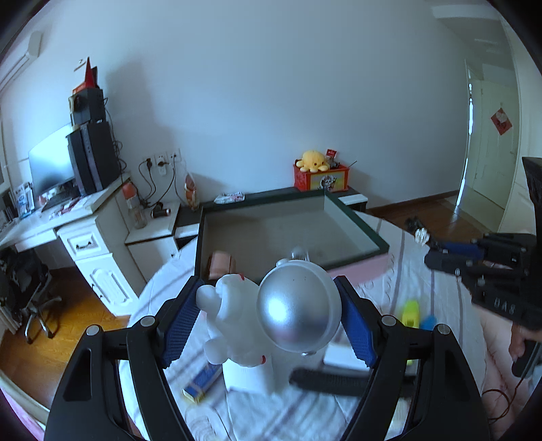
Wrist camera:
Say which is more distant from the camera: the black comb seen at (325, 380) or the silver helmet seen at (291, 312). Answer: black comb
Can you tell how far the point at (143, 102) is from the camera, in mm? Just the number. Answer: 959
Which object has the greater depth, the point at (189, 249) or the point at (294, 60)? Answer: point at (294, 60)
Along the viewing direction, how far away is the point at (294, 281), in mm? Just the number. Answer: 87
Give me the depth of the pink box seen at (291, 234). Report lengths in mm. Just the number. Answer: 415
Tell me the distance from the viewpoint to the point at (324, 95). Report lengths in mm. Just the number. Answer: 1215
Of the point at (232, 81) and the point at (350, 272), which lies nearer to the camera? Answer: point at (350, 272)
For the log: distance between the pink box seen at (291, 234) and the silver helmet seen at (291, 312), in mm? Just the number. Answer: 337
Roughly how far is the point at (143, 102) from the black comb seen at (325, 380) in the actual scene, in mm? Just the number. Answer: 1454
